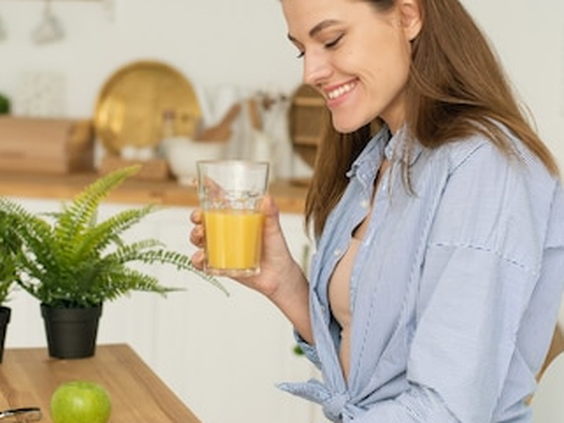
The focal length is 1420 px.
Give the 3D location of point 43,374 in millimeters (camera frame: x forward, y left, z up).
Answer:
(2234, 377, -258)

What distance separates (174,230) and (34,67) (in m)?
1.02

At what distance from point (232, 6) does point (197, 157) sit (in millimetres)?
608

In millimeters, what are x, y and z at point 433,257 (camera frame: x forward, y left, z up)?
(1607, -172, -52)

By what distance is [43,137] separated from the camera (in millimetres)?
4580

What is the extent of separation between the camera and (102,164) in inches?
180

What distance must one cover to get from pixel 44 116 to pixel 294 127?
858 mm

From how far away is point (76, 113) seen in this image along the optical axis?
4865 mm

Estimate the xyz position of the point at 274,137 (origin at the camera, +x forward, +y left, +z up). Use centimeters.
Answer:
(466, 2, 24)

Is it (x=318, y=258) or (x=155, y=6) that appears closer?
(x=318, y=258)

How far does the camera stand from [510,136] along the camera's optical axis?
168 cm

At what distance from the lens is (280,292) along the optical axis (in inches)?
82.2

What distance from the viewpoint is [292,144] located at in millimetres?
4709

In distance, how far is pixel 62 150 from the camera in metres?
4.56

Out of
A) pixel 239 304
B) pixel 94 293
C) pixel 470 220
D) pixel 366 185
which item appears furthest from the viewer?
pixel 239 304

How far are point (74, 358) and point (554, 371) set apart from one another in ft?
2.72

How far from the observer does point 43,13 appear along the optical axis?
485 centimetres

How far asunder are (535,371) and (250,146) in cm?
298

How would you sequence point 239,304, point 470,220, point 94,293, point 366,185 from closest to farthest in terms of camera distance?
point 470,220 → point 366,185 → point 94,293 → point 239,304

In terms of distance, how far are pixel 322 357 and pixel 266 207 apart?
22cm

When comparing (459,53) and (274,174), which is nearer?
(459,53)

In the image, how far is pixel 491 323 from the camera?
155 cm

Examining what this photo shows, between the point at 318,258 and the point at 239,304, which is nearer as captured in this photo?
the point at 318,258
